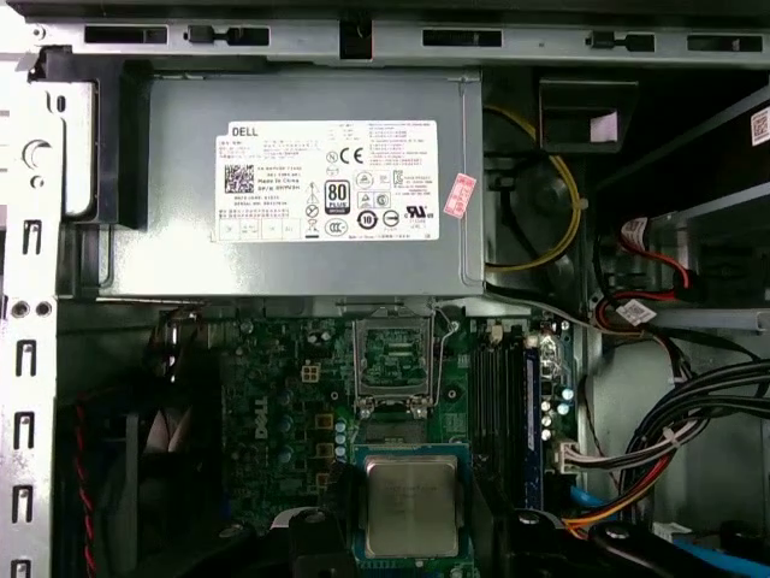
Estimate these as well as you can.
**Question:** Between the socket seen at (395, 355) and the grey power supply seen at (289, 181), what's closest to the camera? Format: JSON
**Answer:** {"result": "grey power supply"}

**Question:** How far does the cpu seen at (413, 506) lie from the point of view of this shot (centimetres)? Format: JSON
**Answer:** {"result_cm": 14.9}

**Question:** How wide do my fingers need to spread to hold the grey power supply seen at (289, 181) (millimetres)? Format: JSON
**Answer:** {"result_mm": 79}

